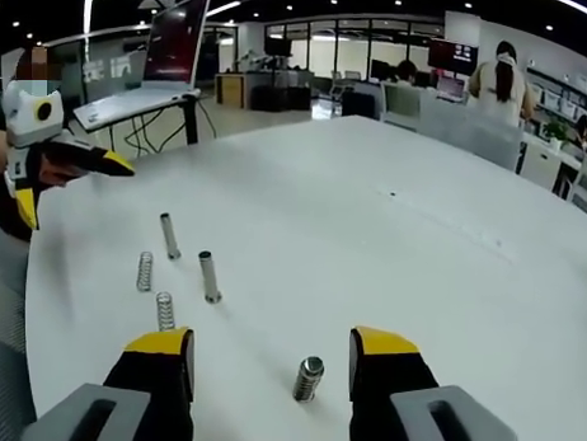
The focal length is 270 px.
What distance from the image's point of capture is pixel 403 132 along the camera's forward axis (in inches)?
37.62

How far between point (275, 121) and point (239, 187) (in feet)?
14.122

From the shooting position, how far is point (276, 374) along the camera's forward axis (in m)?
0.190

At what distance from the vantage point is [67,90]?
359.4cm

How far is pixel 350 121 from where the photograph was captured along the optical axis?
1.022 meters

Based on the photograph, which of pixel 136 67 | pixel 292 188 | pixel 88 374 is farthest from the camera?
pixel 136 67

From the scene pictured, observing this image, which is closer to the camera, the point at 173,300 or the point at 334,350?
the point at 334,350

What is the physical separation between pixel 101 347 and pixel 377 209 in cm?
41.9

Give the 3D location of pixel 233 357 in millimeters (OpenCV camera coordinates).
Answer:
(-47, 115, 199)

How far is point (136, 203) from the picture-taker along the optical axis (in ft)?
1.302

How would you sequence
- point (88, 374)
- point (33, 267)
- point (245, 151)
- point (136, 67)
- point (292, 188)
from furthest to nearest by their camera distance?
point (136, 67), point (245, 151), point (292, 188), point (33, 267), point (88, 374)

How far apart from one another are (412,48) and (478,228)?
6002 mm

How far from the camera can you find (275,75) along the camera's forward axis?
4.891 m

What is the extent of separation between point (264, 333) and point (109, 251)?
23.3cm

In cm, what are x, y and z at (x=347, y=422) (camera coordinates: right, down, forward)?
(4.5, 14.9, 15.5)

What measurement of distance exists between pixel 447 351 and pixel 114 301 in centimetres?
33.7

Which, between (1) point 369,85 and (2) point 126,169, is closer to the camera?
(2) point 126,169

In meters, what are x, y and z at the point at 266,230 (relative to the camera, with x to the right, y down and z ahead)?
(-0.036, 0.013, 0.358)

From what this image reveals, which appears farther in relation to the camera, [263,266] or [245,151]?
[245,151]

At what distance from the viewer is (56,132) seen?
0.215 m

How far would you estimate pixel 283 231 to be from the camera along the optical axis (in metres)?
0.359

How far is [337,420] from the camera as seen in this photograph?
0.517ft

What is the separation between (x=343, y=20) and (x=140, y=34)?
4.530 metres
